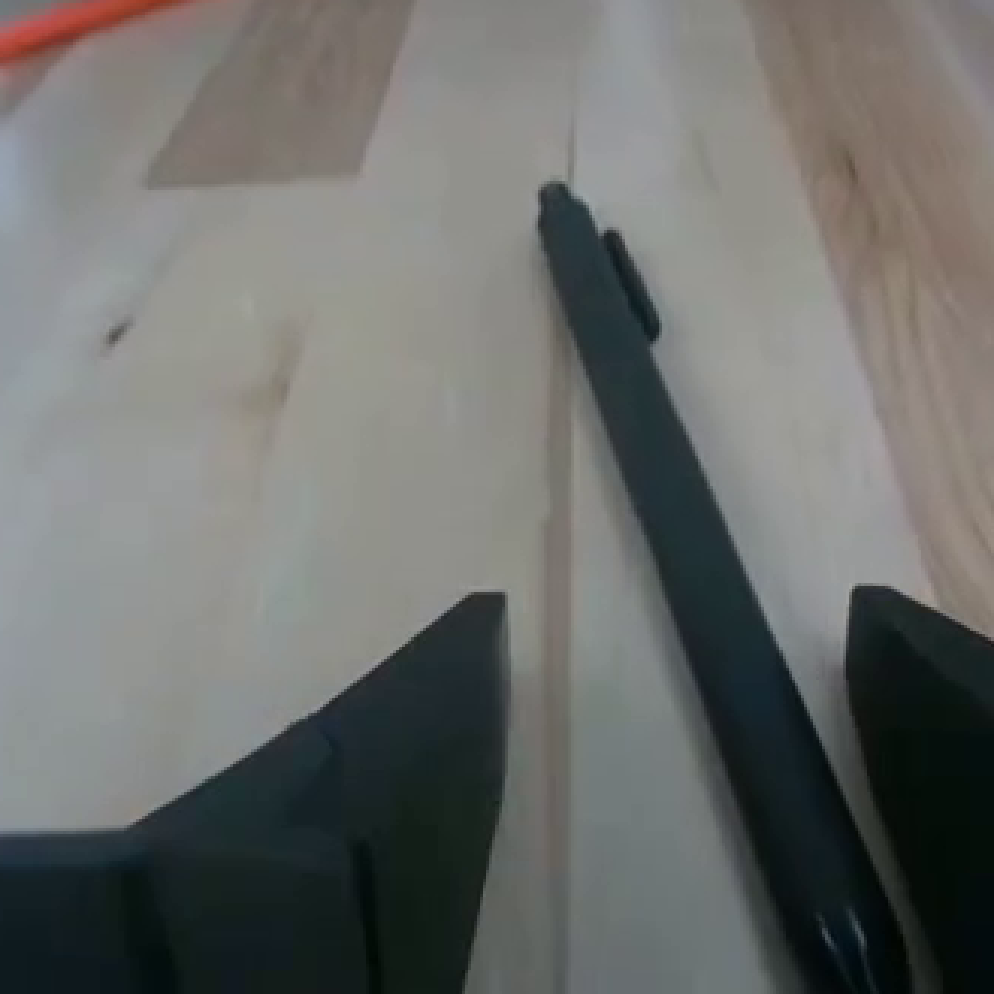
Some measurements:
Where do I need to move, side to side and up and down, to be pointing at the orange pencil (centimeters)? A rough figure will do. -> left: 14 and up: 8
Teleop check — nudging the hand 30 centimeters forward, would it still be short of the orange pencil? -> No.
